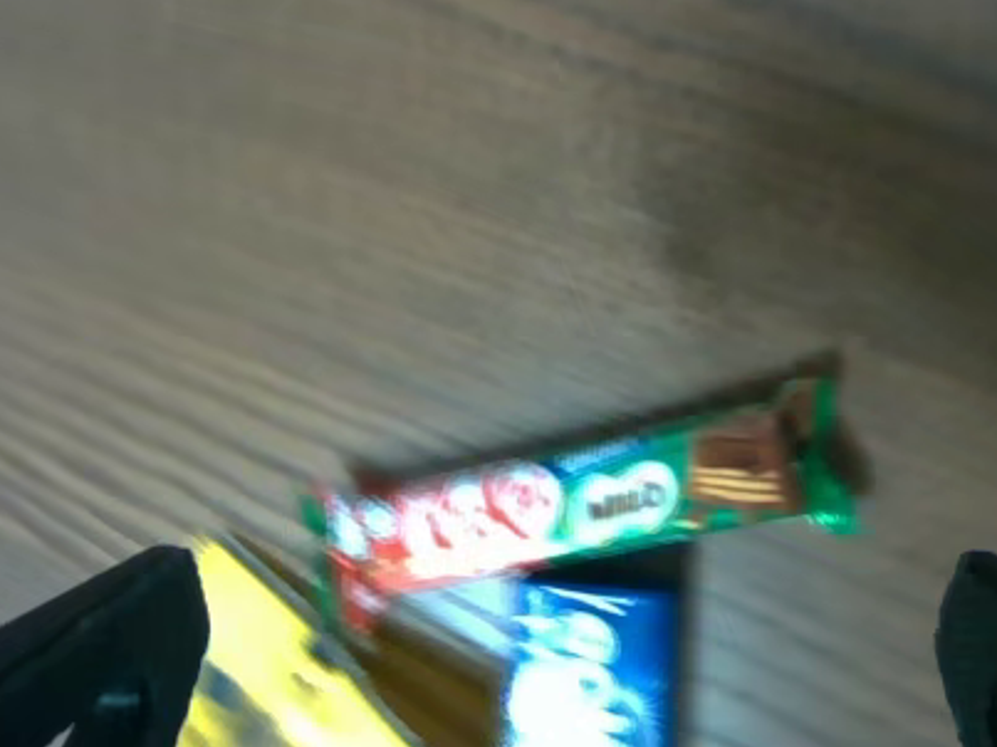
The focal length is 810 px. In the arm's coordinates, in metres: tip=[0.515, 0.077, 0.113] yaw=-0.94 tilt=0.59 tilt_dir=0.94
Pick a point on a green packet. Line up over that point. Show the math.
Green packet: at (716, 471)
Spot straight below the gripper: (642, 491)
Gap right in the image ≈ 0.018 m
Gap up in the image ≈ 0.006 m
Image right, in the arm's axes = (cos(yaw), sin(yaw)) = (cos(-0.94), sin(-0.94)) = (0.590, -0.808)
Image up, in the arm's axes = (-sin(yaw), cos(yaw)) = (0.808, 0.590)
Move = gap right · image right + gap up · image up = 0.018 · (0.590, -0.808) + 0.006 · (0.808, 0.590) = (0.015, -0.011) m
Target = tip + move = (0.515, 0.077) + (0.015, -0.011) = (0.530, 0.066) m
Distance to move = √(0.015² + (-0.011)²) = 0.019 m
Lined up before moving (within 0.02 m)? 0.019 < 0.02, so yes
